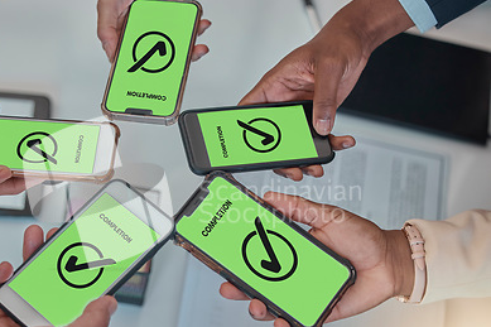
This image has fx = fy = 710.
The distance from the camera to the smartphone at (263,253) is 56.1 cm.
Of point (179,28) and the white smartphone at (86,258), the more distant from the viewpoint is point (179,28).
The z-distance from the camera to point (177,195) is 63.9 cm.
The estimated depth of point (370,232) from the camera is 56.5 cm.
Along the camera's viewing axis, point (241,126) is 60.4 cm out.
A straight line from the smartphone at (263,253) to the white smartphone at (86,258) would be 13.9 cm long.
